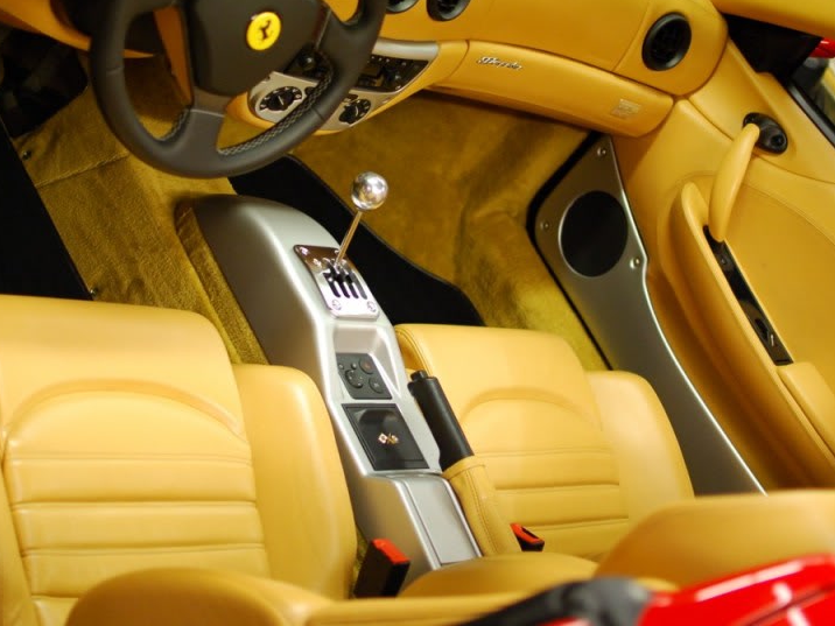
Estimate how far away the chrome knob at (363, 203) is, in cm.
221.4
